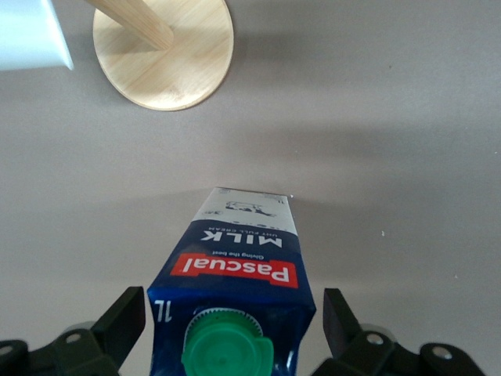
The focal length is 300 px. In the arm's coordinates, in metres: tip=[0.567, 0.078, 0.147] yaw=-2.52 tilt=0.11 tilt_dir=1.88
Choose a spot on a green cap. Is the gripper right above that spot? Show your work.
Green cap: at (228, 352)
Going straight down, the gripper lands at: (248, 222)
Gap right in the picture ≈ 0.003 m
Gap up in the picture ≈ 0.010 m, ignoring height (the point only appears below the landing spot because of the viewpoint)
Picture right, in the arm's axes = (cos(yaw), sin(yaw)) = (cos(-2.52), sin(-2.52)) = (-0.813, -0.582)
Picture up, in the arm's axes = (-sin(yaw), cos(yaw)) = (0.582, -0.813)
Move = gap right · picture right + gap up · picture up = 0.003 · (-0.813, -0.582) + 0.010 · (0.582, -0.813) = (0.003, -0.010) m
New position = tip + move = (0.567, 0.078) + (0.003, -0.010) = (0.570, 0.068) m
Distance to move = √(0.003² + (-0.010)²) = 0.010 m
Lined up (within 0.02 m)? 0.010 < 0.02, so yes
